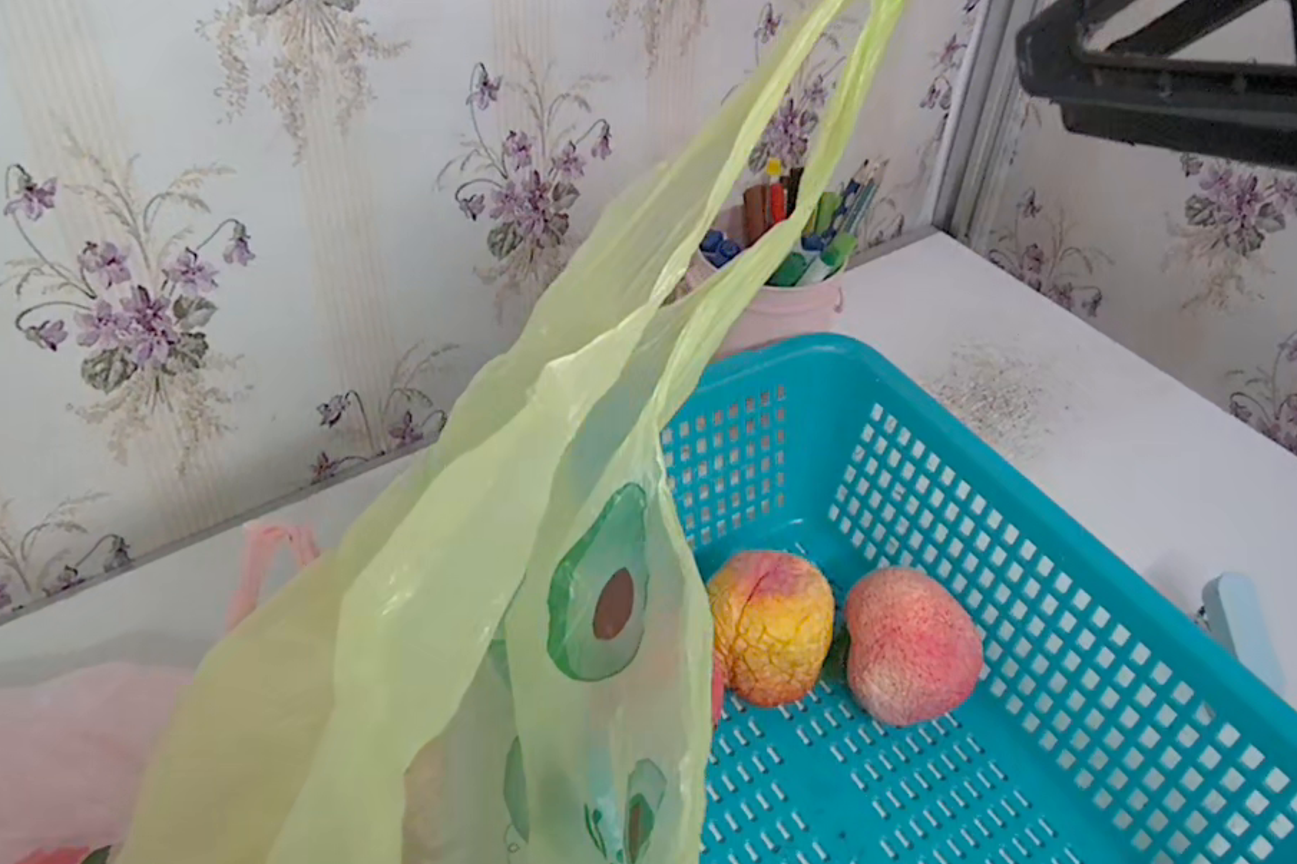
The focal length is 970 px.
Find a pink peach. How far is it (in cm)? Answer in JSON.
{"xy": [909, 628], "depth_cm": 45.1}
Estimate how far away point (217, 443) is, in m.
0.545
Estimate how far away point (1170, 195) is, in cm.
75.6
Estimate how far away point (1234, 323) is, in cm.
74.5
